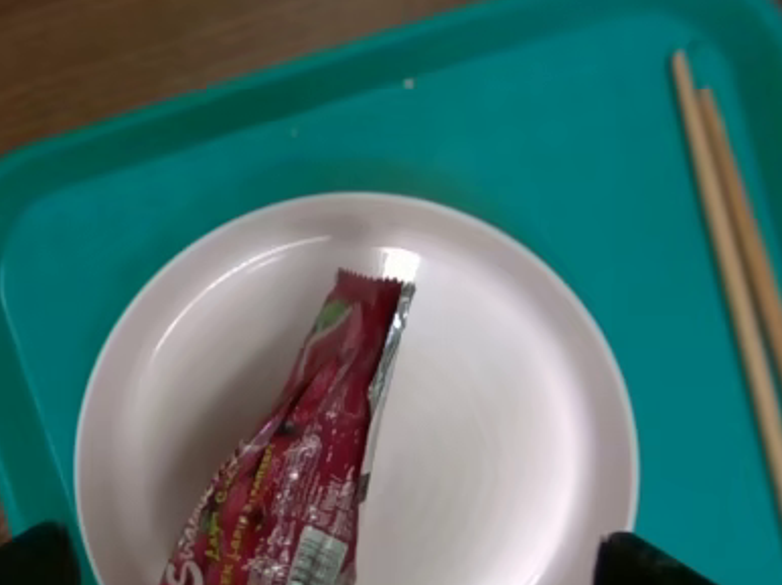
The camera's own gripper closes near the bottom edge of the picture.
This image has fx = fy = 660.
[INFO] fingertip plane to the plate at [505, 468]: 12 centimeters
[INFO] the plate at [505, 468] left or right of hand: Right
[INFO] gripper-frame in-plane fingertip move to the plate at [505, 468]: Right: 6 centimeters and down: 8 centimeters
